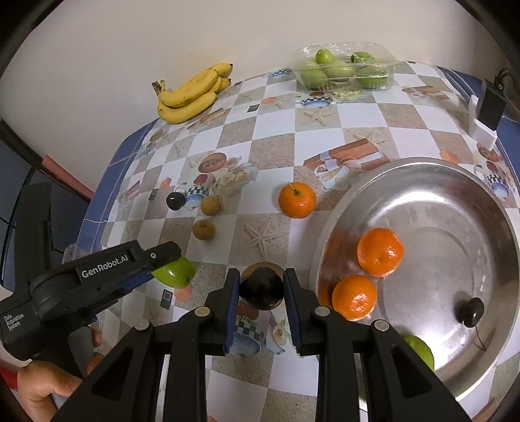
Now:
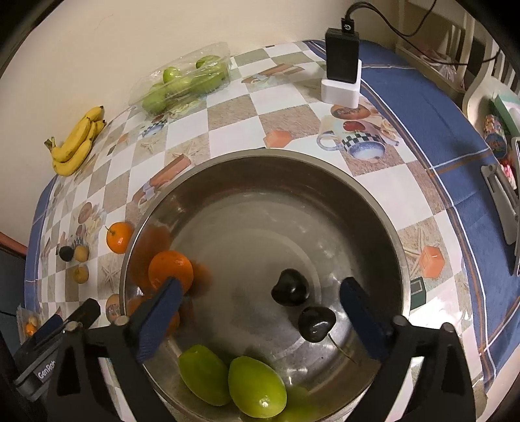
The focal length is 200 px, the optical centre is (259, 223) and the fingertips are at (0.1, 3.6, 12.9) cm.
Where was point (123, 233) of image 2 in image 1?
[310, 197]
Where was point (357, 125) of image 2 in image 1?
[493, 166]
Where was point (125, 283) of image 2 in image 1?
[323, 255]
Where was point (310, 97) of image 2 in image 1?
[461, 129]
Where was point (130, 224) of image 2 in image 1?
[311, 189]
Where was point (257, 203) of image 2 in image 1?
[441, 207]
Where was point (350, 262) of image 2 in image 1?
[491, 270]
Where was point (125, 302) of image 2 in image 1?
[318, 276]
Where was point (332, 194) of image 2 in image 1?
[490, 217]
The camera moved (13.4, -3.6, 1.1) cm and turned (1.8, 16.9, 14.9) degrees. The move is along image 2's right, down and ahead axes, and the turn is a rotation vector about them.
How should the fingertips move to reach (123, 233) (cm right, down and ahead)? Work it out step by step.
Same point in image 1: (310, 197)
Lens distortion: too large to triangulate
Depth by eye ≈ 18.1 cm
Right of the camera ≈ -14.7 cm
Down from the camera ≈ 1.2 cm
Offset = (right, down, depth) - fingertips = (-14.7, 1.2, 18.1) - (0.1, 3.6, 12.9) = (-14.8, -2.4, 5.2) cm
Would the fingertips close on that exact spot? no
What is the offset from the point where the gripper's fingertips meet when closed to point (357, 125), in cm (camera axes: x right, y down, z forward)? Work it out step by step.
Same point in image 1: (493, 166)
Lens distortion: too large to triangulate
Depth by eye ≈ 18.8 cm
Right of the camera ≈ 11.3 cm
Down from the camera ≈ -11.2 cm
Offset = (right, down, depth) - fingertips = (11.3, -11.2, 18.8) - (0.1, 3.6, 12.9) = (11.2, -14.8, 5.9) cm
Would the fingertips close on that exact spot? no
